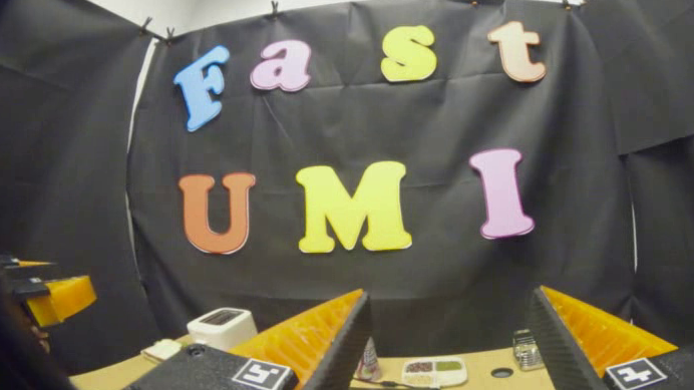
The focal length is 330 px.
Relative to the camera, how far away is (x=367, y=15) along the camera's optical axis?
45.13 inches

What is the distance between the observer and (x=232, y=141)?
1.152m

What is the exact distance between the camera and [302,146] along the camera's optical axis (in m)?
1.100

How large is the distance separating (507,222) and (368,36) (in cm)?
94.2

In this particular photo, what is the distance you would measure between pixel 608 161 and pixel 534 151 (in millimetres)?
282

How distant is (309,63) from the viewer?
3.792ft

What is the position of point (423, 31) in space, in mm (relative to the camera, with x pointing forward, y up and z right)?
(1092, 726, 261)

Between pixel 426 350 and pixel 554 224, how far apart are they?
24.96 inches

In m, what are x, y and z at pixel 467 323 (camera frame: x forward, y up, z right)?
(0.905, -0.476, 0.351)

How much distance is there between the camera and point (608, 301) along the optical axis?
75.9 cm

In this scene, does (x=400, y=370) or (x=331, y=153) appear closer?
(x=400, y=370)

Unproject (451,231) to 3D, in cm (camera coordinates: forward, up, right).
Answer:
(95.5, -13.1, 31.8)

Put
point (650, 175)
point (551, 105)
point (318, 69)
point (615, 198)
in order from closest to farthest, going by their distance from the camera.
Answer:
point (650, 175), point (615, 198), point (551, 105), point (318, 69)

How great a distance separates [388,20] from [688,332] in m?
1.654

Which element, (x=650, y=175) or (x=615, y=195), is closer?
(x=650, y=175)

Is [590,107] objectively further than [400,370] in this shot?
Yes

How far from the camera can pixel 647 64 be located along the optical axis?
57.6cm

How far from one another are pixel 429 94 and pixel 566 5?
2.887ft

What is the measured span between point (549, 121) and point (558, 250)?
0.497 m

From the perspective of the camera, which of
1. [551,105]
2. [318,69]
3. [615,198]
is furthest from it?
[318,69]

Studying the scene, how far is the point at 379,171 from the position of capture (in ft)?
3.429

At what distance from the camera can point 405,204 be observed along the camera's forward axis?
101.2 centimetres

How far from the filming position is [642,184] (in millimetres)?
688
